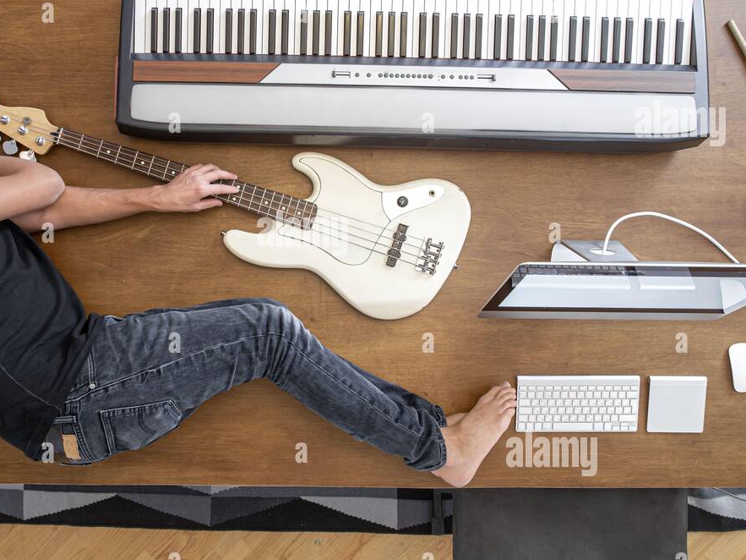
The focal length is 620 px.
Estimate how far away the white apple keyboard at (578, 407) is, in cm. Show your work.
Edges: (516, 404), (639, 404)
Physical size ≈ 25.8 cm
Size in pixels = 639 − 516 = 123 px
Depth = focal length × physical size / size in pixels = 620 × 25.8 / 123 = 130.0 cm
